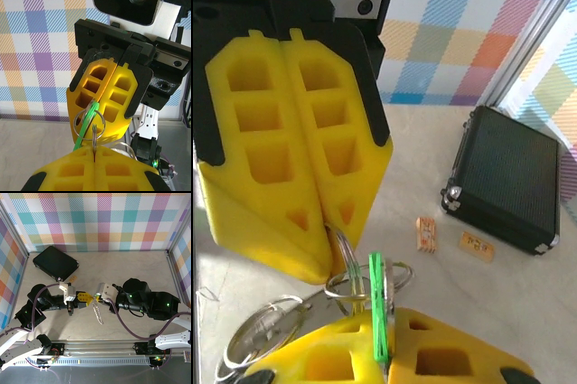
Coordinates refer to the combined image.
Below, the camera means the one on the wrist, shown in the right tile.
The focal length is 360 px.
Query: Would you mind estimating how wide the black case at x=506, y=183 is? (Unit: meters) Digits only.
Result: 0.209
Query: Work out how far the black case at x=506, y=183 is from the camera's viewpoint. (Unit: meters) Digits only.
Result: 0.647
